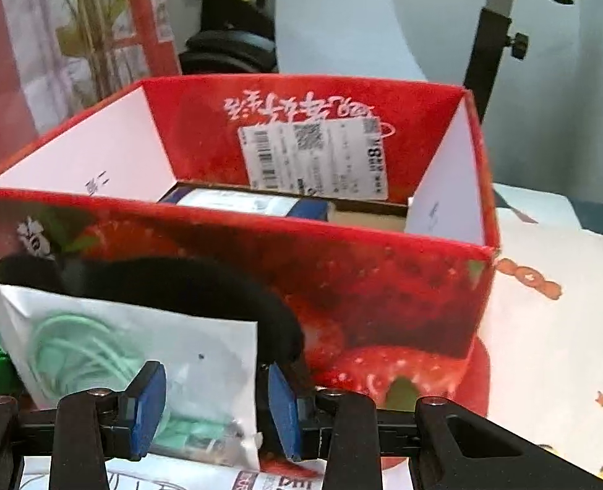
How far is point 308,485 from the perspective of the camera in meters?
0.204

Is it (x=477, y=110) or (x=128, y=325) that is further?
(x=477, y=110)

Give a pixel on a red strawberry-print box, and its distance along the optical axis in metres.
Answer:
(362, 288), 0.186 metres

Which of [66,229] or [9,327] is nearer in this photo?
[9,327]

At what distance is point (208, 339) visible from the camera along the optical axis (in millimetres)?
169

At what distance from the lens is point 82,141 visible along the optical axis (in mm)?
335

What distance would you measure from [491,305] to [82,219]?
0.276 m

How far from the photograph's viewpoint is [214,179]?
44.0cm

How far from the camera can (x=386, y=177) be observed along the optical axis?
1.276 feet

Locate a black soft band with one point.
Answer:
(177, 288)

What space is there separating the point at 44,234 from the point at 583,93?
3.634 ft

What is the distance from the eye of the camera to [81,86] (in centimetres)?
66.7

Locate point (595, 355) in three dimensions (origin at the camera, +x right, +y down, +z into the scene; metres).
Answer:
(0.208, 0.072, 0.268)

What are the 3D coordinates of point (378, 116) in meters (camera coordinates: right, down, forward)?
(0.064, -0.103, 0.363)

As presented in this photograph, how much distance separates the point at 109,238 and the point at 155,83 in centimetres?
24.2

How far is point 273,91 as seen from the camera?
377 mm

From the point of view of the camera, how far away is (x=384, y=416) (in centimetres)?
10.1

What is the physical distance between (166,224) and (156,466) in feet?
0.399

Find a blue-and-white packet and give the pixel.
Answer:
(251, 202)

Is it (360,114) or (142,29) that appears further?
(142,29)
